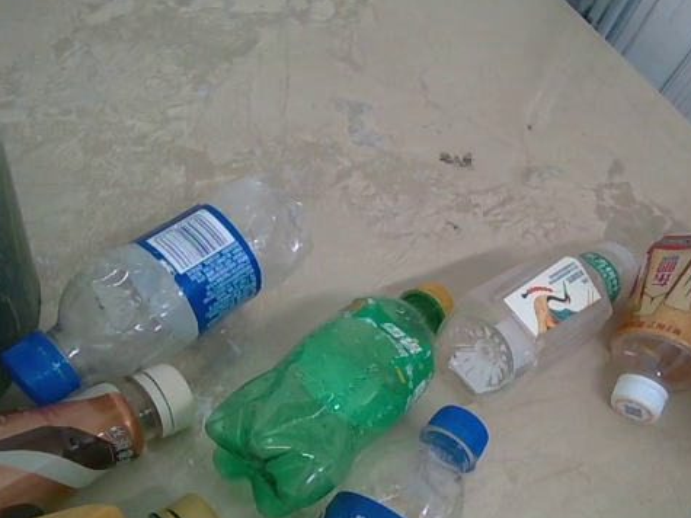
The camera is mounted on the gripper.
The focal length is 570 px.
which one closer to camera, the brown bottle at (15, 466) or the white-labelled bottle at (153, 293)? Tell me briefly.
the brown bottle

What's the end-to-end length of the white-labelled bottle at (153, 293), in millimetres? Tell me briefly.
Approximately 157 millimetres.

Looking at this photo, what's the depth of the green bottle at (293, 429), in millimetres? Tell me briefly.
232 millimetres.

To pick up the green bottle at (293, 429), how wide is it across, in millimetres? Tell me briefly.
Best guess: 57 millimetres.

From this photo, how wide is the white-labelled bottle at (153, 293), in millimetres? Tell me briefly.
53 millimetres wide.

